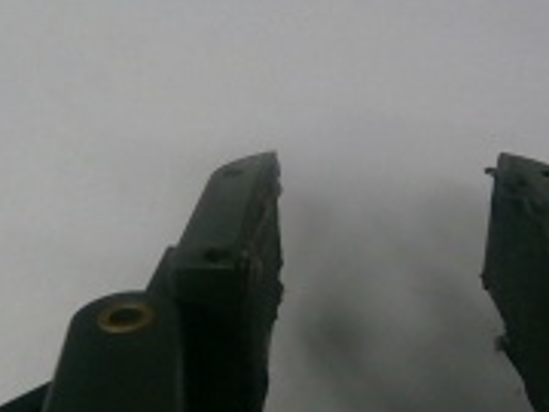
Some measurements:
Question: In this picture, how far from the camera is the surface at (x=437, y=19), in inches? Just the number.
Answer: 6.2

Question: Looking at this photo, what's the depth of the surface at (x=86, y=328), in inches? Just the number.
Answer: 2.7

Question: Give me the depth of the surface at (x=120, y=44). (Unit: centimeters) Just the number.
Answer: 17.2

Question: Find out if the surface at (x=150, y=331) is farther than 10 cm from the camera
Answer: Nope.

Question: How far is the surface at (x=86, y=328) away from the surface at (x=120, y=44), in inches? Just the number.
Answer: 4.7

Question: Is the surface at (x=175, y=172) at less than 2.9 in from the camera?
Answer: Nope.

